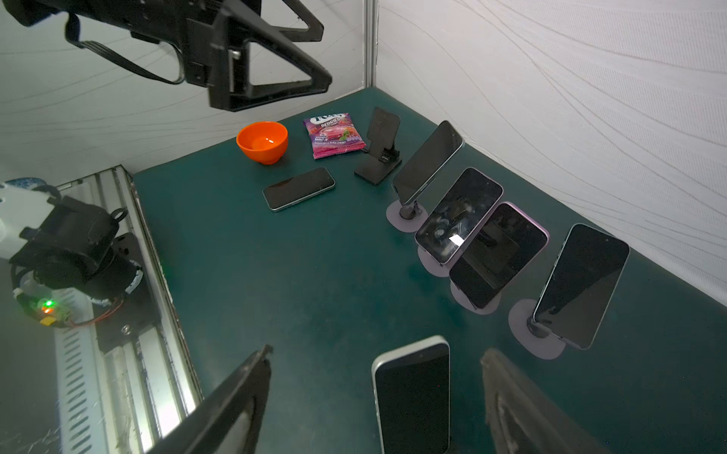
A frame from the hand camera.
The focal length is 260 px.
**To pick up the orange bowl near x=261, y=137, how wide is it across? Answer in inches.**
4.6 inches or so.

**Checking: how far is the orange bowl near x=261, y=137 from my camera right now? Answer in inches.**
Maybe 24.4 inches.

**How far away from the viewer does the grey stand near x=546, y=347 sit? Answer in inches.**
It's 15.1 inches away.

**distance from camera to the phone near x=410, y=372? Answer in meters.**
0.220 meters, roughly.

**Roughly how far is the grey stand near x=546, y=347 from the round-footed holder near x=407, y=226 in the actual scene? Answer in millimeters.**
I get 287 millimeters.

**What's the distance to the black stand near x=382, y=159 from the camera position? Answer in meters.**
Close to 0.574 meters.

